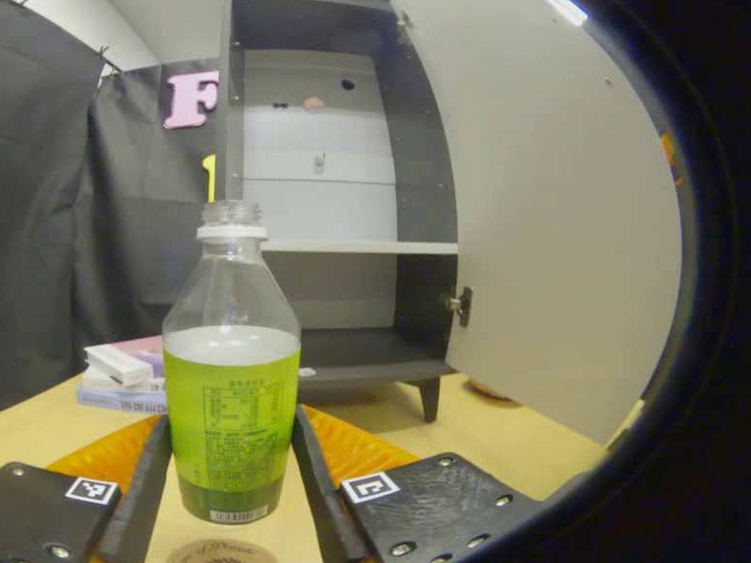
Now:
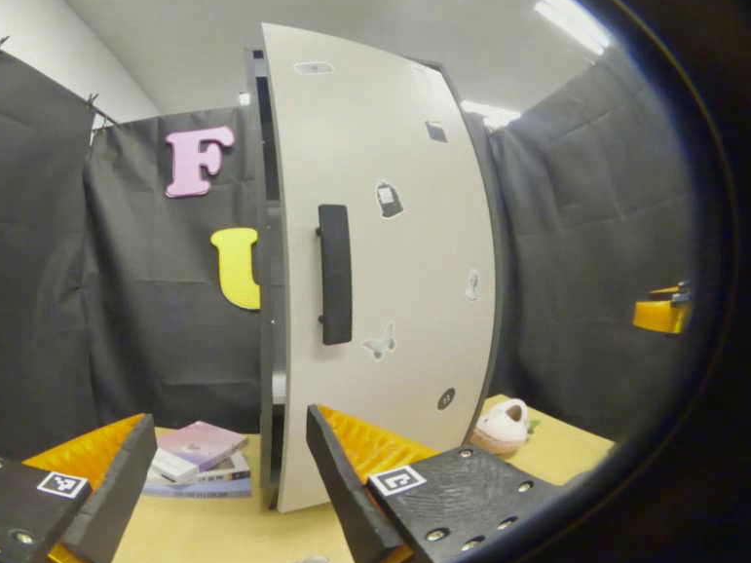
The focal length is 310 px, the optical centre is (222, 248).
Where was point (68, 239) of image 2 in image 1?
[68, 162]
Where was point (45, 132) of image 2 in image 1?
[56, 69]
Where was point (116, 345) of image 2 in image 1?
[101, 263]
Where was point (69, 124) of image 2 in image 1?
[80, 68]
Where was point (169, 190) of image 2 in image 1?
[168, 122]
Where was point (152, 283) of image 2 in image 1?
[142, 200]
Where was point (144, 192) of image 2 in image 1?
[144, 124]
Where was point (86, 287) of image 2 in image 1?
[79, 206]
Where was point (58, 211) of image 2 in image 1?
[61, 137]
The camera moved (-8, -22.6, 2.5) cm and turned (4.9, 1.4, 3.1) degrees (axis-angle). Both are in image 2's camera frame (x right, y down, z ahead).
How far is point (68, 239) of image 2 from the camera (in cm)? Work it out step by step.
In image 1: (68, 162)
Lens distortion: too large to triangulate
Depth: about 111.5 cm
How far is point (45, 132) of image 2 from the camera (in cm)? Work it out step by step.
In image 1: (56, 69)
Lens distortion: too large to triangulate
Depth: about 101.1 cm
